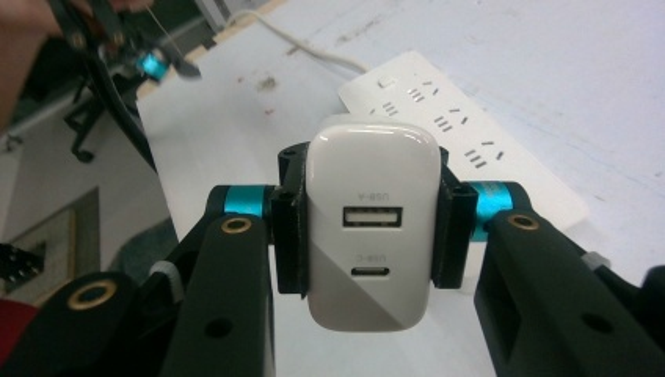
Question: At what distance from the camera does the power strip appear?
(A) 11.7 in (B) 7.2 in (C) 4.4 in
Answer: (A)

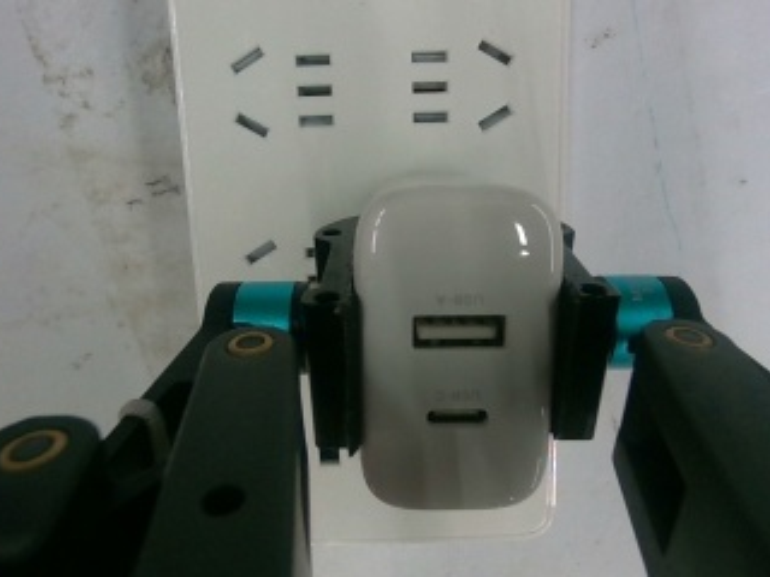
Question: At what distance from the camera does the white plug adapter at pixel (458, 246) appear?
(A) 1.6 in (B) 3.4 in
Answer: (B)

